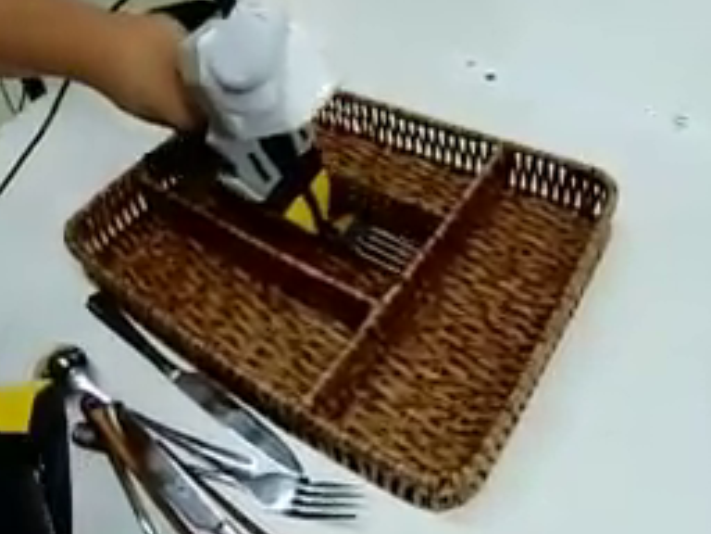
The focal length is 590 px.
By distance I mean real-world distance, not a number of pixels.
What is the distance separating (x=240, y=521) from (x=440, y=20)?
593mm

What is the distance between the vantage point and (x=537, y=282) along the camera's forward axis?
39.8 cm

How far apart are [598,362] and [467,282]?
0.11m

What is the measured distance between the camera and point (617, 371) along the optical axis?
0.35 metres

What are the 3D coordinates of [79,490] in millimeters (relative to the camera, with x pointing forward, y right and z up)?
(345, -183, -160)

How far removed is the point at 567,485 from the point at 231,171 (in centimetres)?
28.7

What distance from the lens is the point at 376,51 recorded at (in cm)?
63.8

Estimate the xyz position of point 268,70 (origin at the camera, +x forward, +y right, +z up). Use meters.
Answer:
(0.279, -0.045, 0.097)

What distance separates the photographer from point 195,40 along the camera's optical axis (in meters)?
0.29

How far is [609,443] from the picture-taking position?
1.063 feet

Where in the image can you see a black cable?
(23, 154)

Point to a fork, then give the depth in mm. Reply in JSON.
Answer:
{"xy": [273, 482], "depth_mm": 341}

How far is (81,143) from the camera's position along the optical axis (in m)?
0.59

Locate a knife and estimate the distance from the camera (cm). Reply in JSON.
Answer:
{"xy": [176, 376], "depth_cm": 39.1}

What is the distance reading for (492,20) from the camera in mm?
654

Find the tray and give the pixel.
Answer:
(537,321)

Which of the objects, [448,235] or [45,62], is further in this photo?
[448,235]

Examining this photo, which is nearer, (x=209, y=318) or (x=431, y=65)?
(x=209, y=318)

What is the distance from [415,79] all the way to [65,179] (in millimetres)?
386

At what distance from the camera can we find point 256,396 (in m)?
0.35

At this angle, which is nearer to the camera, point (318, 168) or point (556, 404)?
point (556, 404)
